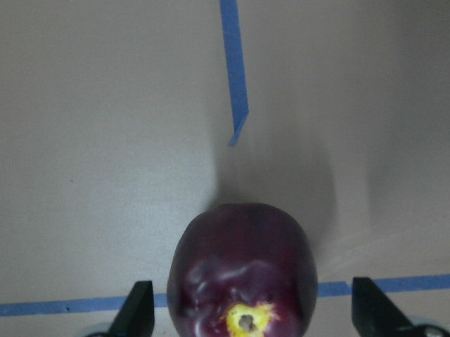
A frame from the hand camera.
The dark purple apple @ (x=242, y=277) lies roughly 1.4 cm from the fingertips.
